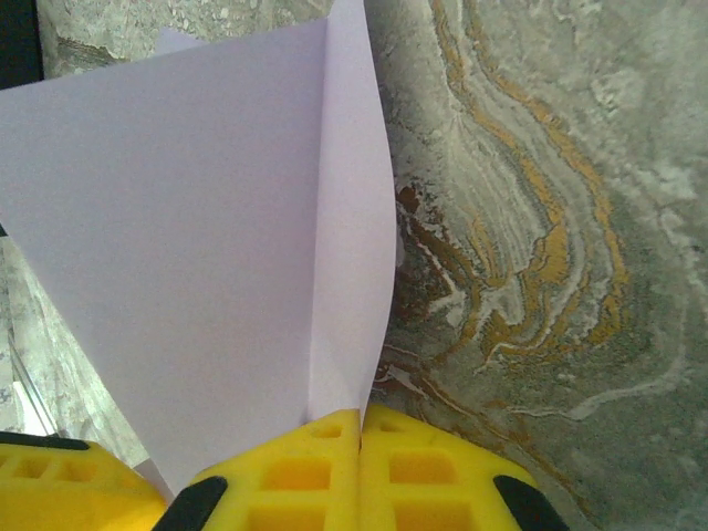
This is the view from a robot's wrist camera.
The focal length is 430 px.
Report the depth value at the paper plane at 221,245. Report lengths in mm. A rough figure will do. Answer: 104
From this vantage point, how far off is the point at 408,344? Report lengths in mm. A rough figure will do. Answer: 98
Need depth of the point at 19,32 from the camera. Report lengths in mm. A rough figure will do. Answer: 256
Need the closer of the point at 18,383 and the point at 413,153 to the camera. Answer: point at 413,153
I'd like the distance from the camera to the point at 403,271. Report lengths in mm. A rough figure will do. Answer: 96
